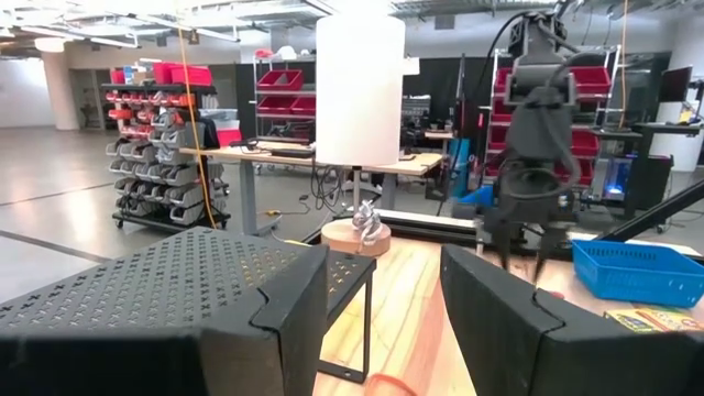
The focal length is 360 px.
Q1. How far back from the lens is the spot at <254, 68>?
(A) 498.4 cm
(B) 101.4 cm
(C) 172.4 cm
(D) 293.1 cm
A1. A

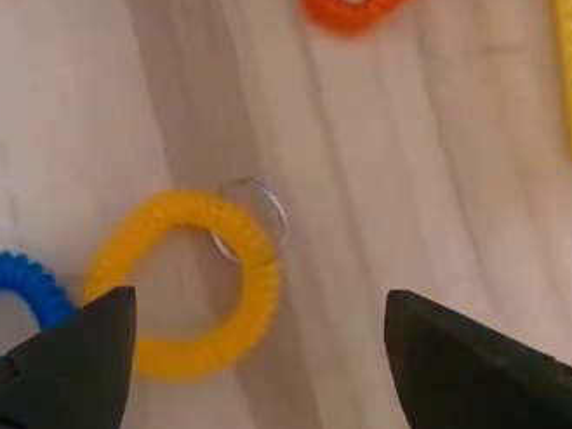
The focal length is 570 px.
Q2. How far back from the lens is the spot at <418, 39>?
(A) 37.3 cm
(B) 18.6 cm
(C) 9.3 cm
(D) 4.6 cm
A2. B

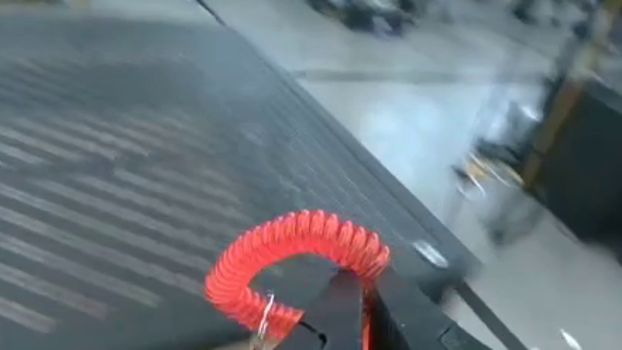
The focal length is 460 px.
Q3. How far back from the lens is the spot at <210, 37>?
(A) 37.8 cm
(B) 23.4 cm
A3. A

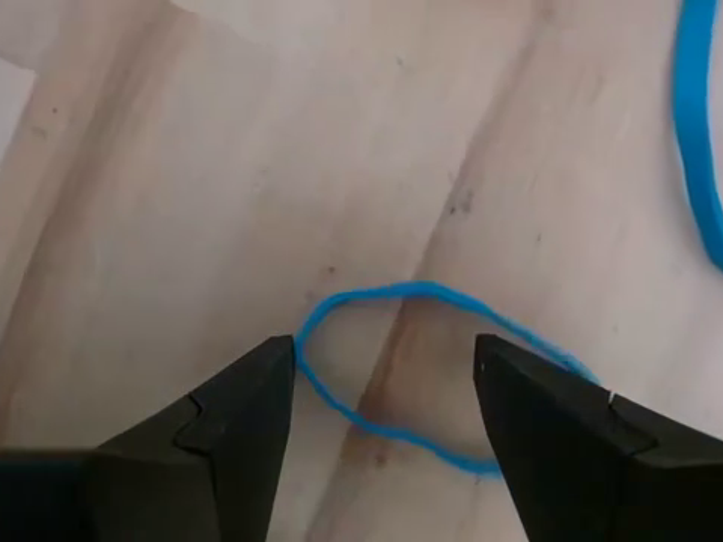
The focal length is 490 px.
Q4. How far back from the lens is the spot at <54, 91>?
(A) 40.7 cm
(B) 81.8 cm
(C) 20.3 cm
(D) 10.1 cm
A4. D

